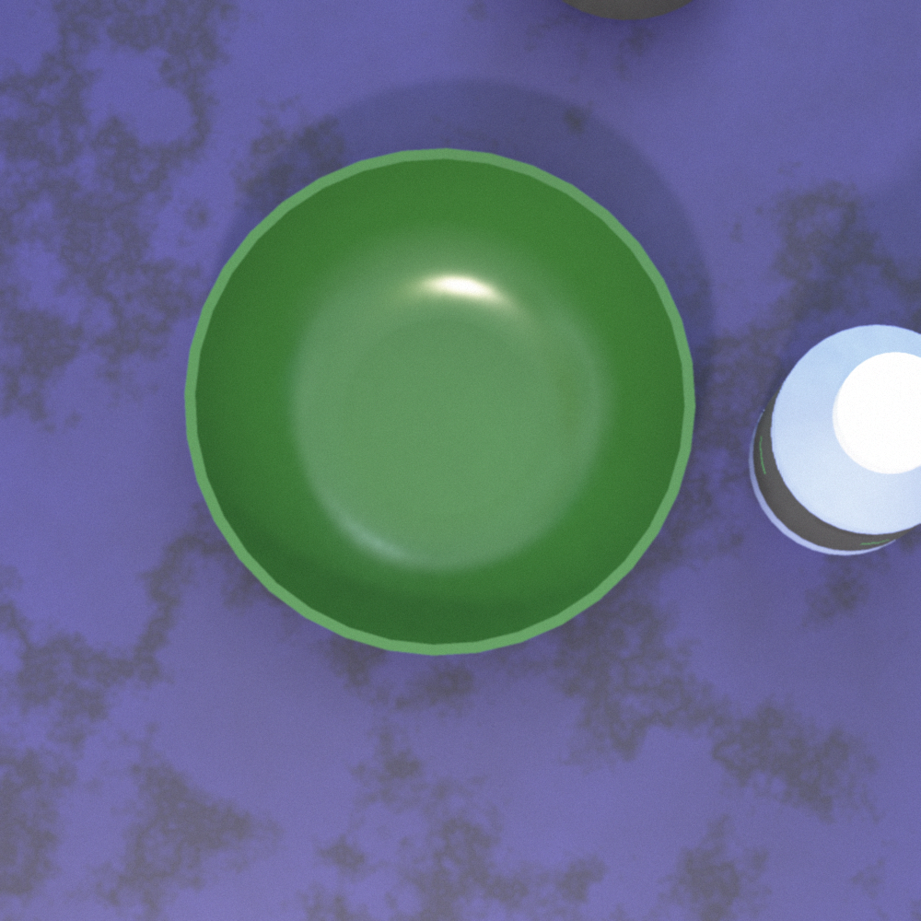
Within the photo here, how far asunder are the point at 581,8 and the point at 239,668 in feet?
0.720

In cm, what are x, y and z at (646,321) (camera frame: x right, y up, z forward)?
(5.3, 4.0, 96.8)

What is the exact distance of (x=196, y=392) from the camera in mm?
953

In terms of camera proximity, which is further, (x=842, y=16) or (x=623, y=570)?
(x=842, y=16)

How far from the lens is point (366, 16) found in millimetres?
1009

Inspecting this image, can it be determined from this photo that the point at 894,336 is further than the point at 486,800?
No

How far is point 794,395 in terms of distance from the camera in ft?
2.968

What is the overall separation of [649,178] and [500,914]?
8.71 inches

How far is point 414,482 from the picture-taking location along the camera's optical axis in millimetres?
990

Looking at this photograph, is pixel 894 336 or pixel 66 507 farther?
pixel 66 507

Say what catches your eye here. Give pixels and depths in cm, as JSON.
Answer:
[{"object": "bowl", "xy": [439, 402], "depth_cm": 99.2}]

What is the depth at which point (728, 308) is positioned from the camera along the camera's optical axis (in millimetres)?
999

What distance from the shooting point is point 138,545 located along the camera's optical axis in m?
0.992

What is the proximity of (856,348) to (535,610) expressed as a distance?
0.409 feet

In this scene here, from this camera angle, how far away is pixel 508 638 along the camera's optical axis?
945mm

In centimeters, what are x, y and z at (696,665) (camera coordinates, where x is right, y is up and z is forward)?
(6.9, -6.0, 98.8)

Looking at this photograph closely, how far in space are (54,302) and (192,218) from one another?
4.8 centimetres

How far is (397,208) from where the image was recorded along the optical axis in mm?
978
